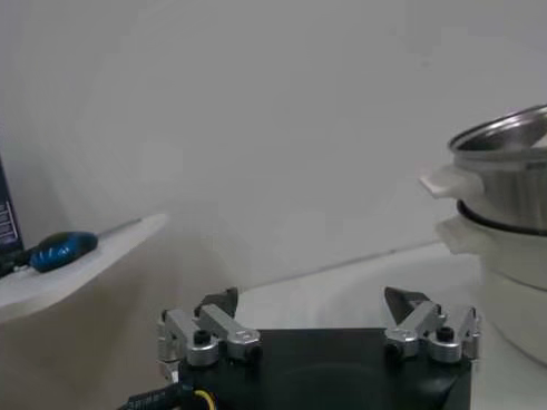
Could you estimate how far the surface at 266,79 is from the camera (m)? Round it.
The depth is 0.66 m.

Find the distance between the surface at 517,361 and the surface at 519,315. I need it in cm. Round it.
Somewhere around 6 cm.

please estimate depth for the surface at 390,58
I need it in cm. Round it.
It's 63 cm away.

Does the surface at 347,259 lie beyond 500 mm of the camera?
Yep

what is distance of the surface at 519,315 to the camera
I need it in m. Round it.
About 0.33 m from the camera.

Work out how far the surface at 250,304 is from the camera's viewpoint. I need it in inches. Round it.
27 in.

